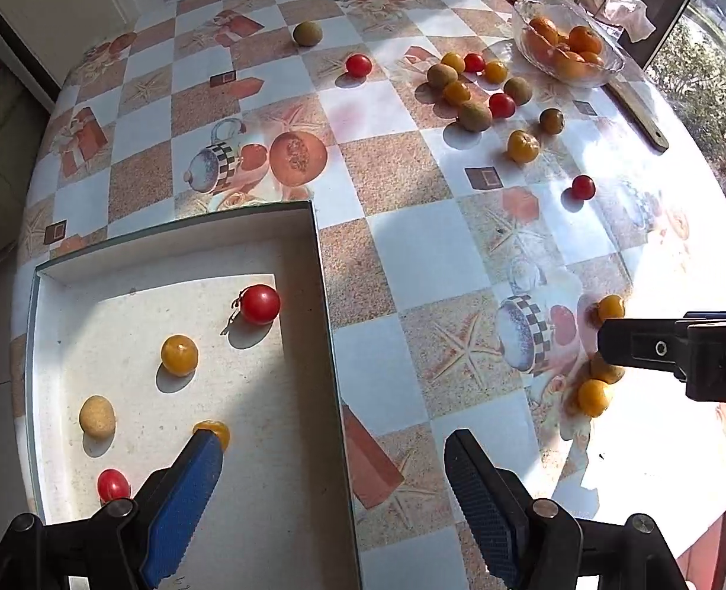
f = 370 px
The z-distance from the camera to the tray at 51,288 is 7.9 inches.
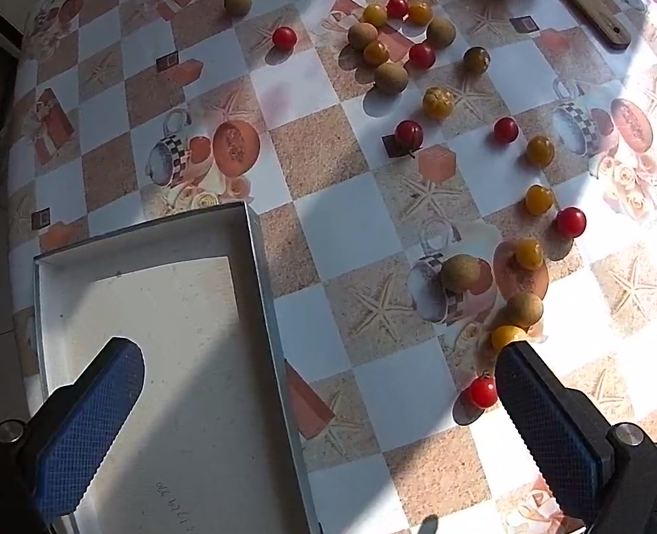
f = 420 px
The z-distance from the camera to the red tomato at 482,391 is 10.4 inches.
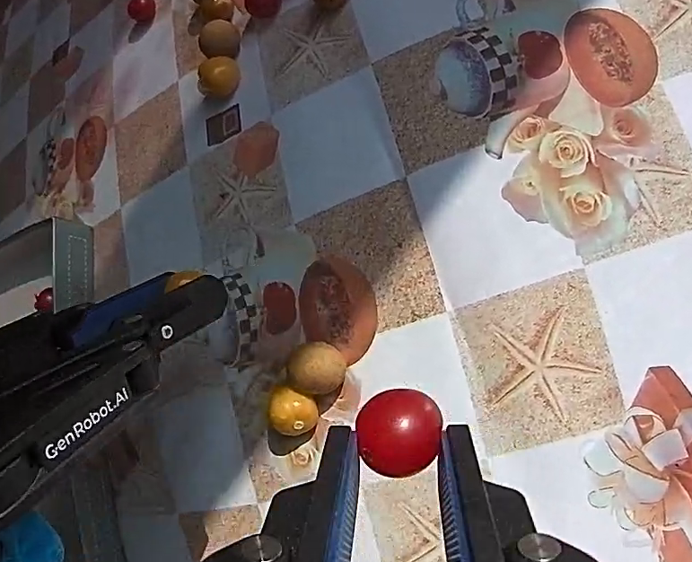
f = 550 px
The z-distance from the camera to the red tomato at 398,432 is 4.4 inches.
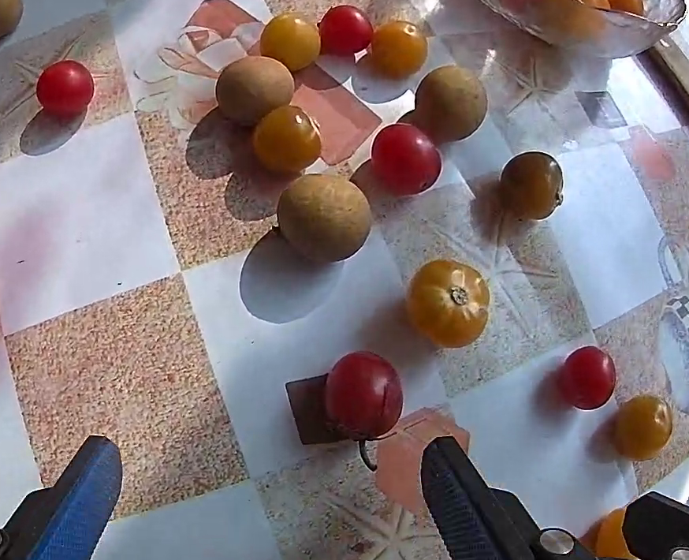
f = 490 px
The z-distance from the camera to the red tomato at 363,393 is 4.8 inches.
